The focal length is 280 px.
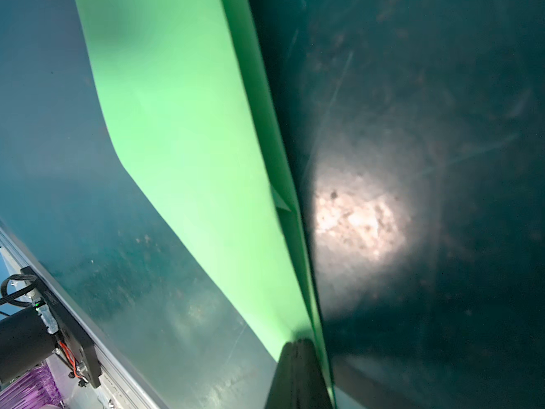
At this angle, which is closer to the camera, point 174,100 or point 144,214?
point 174,100

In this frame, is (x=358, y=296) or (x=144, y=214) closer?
(x=358, y=296)

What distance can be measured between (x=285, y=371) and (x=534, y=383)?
5.6 cm

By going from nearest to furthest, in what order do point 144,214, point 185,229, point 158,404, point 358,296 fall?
point 358,296 → point 185,229 → point 144,214 → point 158,404

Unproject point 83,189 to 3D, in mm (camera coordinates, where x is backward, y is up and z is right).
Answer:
(-181, 9, -116)

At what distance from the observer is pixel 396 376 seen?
75 mm

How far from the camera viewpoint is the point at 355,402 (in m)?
0.088

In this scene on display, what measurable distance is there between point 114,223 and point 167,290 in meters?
0.050

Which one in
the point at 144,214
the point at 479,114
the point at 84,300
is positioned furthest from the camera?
the point at 84,300

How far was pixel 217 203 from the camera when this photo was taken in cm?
9.6

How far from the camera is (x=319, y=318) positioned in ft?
0.283

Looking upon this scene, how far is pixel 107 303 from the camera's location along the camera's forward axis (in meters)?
0.227

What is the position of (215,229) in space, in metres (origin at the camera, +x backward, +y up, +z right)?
(-0.102, -0.008, -0.020)

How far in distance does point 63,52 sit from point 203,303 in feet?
0.416

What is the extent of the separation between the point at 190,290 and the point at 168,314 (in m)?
0.036

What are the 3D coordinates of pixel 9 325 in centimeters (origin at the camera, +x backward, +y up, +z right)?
(-33.4, -12.6, -29.1)

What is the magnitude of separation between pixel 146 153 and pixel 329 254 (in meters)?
0.081

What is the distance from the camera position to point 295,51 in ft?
0.210

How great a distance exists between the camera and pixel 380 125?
0.058 metres

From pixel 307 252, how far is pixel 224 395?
109mm

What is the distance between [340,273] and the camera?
0.076 m

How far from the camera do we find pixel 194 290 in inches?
5.20

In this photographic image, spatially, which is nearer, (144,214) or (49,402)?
(144,214)
